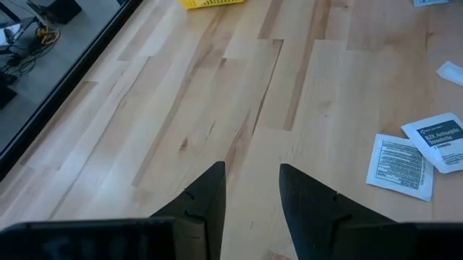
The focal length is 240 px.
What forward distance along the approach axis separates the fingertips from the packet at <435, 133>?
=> For the fingertips to be even with the packet at <435, 133>, the arm must advance 11.5 cm.
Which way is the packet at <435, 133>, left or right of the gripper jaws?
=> Relative to the gripper, the packet at <435, 133> is on the right.
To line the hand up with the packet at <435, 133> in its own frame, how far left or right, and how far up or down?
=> The in-plane displacement from the gripper axis to the packet at <435, 133> amounts to 18.5 cm to the right and 2.2 cm down.
